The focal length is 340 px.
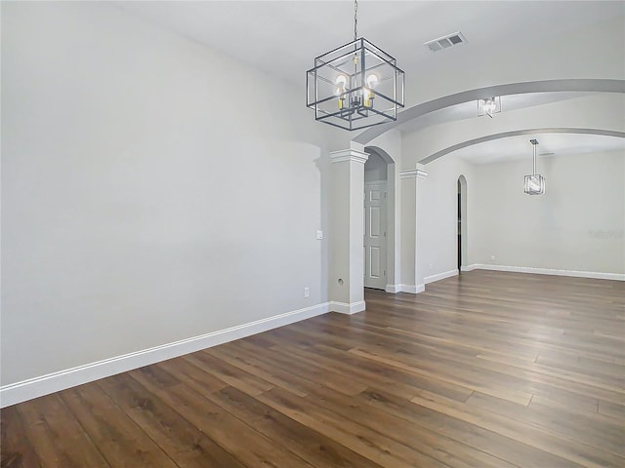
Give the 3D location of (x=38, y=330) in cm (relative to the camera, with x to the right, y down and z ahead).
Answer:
(-203, 71, 253)

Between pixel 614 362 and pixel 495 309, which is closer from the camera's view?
pixel 614 362

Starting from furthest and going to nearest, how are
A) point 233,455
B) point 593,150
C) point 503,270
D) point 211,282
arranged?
point 503,270, point 593,150, point 211,282, point 233,455

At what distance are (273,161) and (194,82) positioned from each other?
1217mm

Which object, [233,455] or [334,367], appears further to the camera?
[334,367]

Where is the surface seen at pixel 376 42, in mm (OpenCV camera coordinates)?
(634, -1903, 3391)

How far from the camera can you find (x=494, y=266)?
384 inches

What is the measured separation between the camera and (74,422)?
2.20 metres

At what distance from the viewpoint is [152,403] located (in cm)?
243

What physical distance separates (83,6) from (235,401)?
3.30 m

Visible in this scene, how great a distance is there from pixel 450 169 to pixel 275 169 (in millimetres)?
5629

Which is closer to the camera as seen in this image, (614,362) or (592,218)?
(614,362)

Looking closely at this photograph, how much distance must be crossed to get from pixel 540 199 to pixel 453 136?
468 cm

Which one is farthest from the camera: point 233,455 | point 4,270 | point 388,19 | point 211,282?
point 211,282

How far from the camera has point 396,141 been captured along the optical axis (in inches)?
253

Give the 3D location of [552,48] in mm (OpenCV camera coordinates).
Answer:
(2236, -1735, 3188)

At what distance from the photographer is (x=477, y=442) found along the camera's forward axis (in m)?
1.96

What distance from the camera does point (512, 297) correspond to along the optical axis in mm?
6023

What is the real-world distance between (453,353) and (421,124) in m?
4.19

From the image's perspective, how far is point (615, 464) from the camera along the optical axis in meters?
1.77

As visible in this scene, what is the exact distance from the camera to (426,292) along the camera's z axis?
641 centimetres

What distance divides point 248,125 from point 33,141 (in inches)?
79.2

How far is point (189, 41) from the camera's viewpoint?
3.39 meters
